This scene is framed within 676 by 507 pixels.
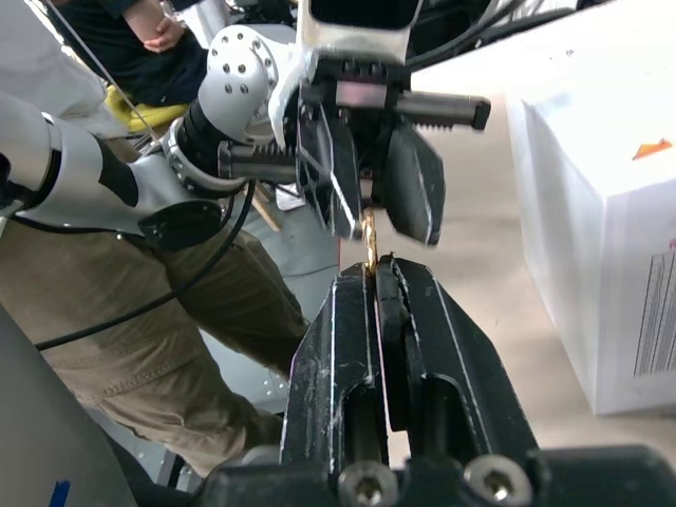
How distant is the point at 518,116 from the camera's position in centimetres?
21.2

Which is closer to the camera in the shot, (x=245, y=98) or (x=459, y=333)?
(x=459, y=333)

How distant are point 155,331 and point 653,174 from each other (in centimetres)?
56.4

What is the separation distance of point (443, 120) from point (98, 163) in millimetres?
226

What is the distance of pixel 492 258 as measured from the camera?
1.000ft

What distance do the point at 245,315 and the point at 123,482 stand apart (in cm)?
58.0

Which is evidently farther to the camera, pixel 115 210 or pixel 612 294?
pixel 115 210

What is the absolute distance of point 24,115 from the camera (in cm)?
23.6

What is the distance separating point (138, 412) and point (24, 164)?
1.478 feet

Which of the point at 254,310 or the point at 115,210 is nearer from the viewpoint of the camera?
the point at 115,210

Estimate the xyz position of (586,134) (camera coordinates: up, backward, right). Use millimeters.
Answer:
(44, -155, 94)

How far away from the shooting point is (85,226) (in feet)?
0.953

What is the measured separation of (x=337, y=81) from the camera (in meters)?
0.158

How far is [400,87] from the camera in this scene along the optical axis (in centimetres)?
16.2

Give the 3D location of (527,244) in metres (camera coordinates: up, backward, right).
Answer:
(0.005, -0.269, 0.124)

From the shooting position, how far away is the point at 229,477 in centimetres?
5.3

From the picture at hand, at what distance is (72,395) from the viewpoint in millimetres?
209
